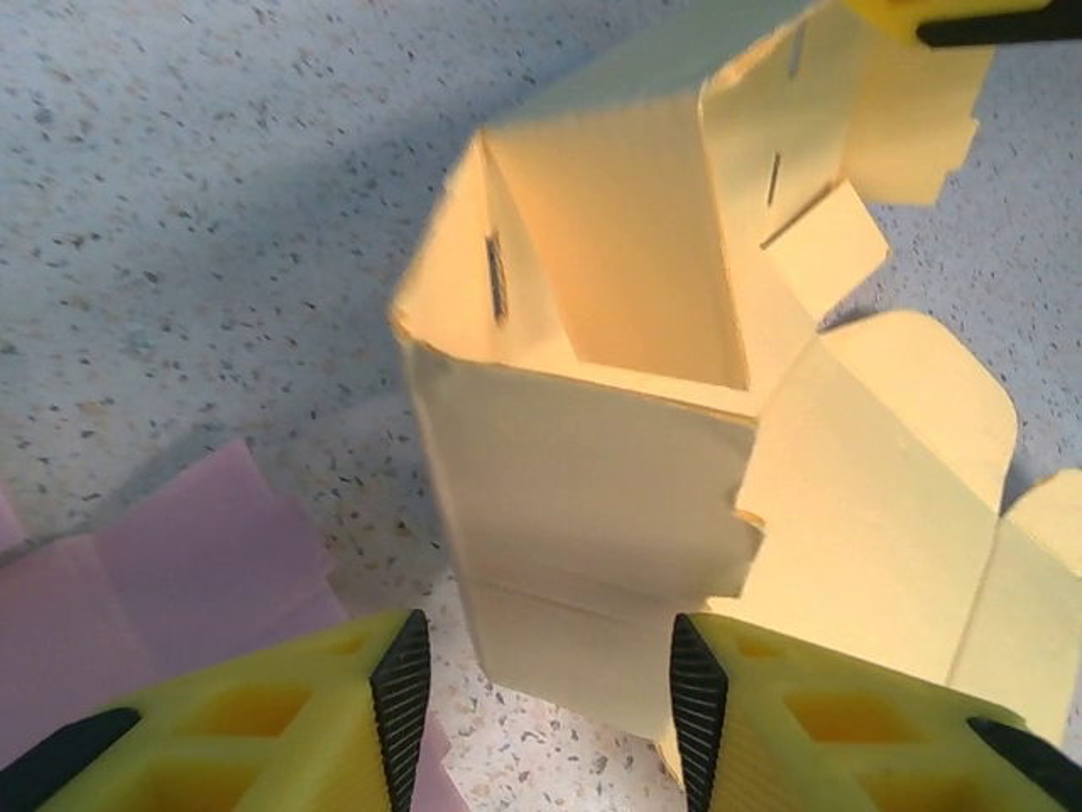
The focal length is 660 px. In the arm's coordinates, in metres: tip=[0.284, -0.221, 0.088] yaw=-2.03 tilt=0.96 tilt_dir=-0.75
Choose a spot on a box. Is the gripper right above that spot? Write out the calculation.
Box: at (584, 508)
Spot straight below the gripper: (500, 656)
Offset right in the image ≈ -0.002 m
Offset up in the image ≈ 0.016 m
Image right, in the arm's axes = (cos(yaw), sin(yaw)) = (cos(-2.03), sin(-2.03)) = (-0.443, -0.896)
Image up, in the arm's axes = (-sin(yaw), cos(yaw)) = (0.896, -0.443)
Move = offset right · image right + offset up · image up = -0.002 · (-0.443, -0.896) + 0.016 · (0.896, -0.443) = (0.015, -0.005) m
Goal = tip + move = (0.284, -0.221) + (0.015, -0.005) = (0.299, -0.226) m
Length of the move = √(0.015² + (-0.005)²) = 0.016 m
Lined up (within 0.02 m)? 0.016 < 0.02, so yes
